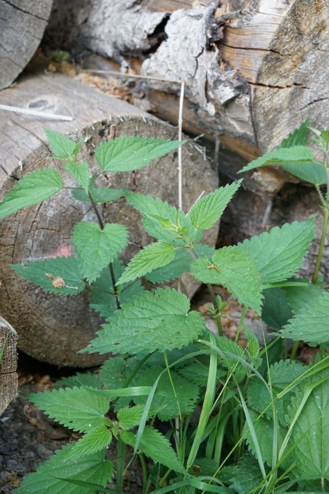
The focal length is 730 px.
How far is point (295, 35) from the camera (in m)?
0.60
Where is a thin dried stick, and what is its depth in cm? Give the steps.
Position in the image: (180, 147)
Edges: (180, 209), (182, 80)
Size in the image = √((182 − 180)² + (209 − 80)²) = 129 px
Actual size ≈ 12.0 cm
Distance = focal length × actual size / size in the image = 730 × 12.0 / 129 = 67.9 cm
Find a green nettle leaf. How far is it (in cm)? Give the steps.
Position in the image: (150, 324)
Edges: (84, 350), (199, 313)
Size in the image = √((199 − 84)² + (350 − 313)²) = 121 px
Actual size ≈ 8.5 cm
Distance = focal length × actual size / size in the image = 730 × 8.5 / 121 = 51.3 cm
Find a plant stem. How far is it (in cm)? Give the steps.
Position in the image: (110, 263)
Edges: (89, 190), (119, 308)
Size in the image = √((119 − 89)² + (308 − 190)²) = 122 px
Actual size ≈ 9.8 cm
Distance = focal length × actual size / size in the image = 730 × 9.8 / 122 = 58.6 cm
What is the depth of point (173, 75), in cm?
69.4
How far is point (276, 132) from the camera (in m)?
0.65
